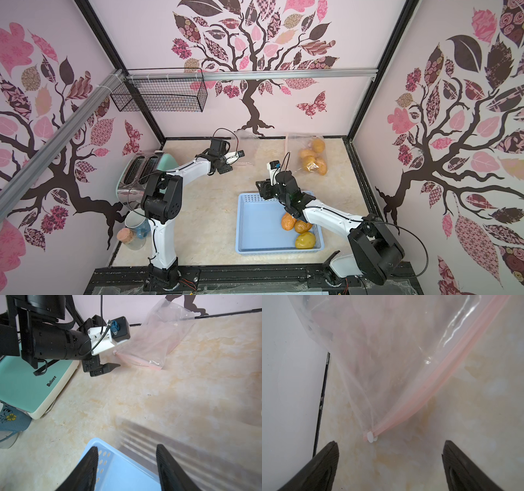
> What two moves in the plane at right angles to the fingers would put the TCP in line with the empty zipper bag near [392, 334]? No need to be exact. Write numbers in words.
right by one centimetre / up by six centimetres
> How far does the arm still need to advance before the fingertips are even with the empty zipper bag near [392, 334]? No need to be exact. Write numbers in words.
eleven centimetres
